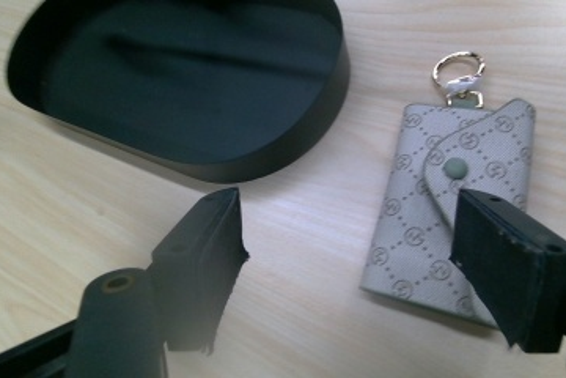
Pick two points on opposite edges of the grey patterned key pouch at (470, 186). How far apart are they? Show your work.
Physical size: about 5.9 cm
Edge pixels: (393, 166), (524, 200)
Size in the image = sqrt((524 - 393)^2 + (200 - 166)^2) = 135 px
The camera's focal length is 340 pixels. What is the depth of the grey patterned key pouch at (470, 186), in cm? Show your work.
Distance from the camera = focal length * physical size / size in the image = 340 * 5.9 / 135 = 14.9 cm
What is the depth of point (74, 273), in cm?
22.0
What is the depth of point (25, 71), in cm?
29.2
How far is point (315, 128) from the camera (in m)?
0.20
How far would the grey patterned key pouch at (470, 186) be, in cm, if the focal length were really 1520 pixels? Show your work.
Distance from the camera = focal length * physical size / size in the image = 1520 * 5.9 / 135 = 66.4 cm
